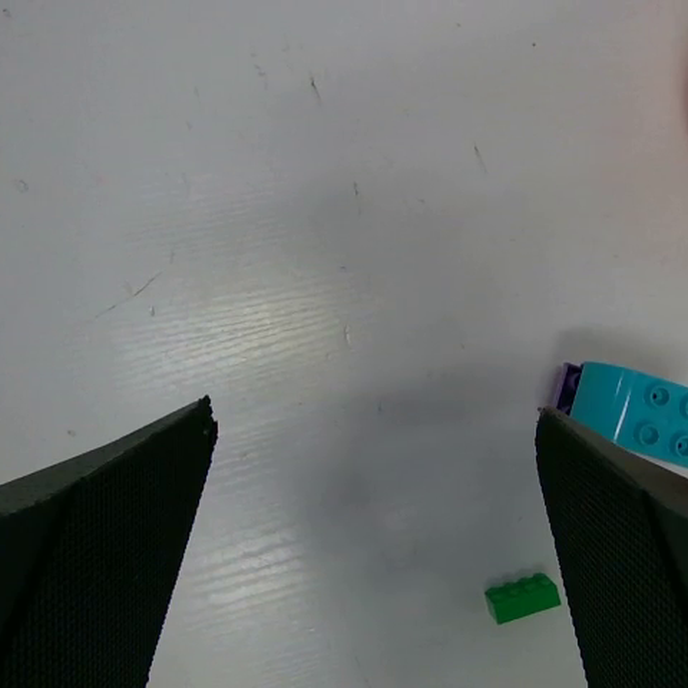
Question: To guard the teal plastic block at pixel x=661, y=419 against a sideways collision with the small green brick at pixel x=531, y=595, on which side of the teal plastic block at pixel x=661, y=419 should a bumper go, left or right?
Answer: left

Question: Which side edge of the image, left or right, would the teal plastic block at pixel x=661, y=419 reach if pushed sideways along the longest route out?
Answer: left

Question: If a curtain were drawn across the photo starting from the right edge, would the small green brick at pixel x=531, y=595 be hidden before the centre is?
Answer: yes

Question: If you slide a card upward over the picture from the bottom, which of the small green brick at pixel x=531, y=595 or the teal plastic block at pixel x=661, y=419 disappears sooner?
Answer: the small green brick

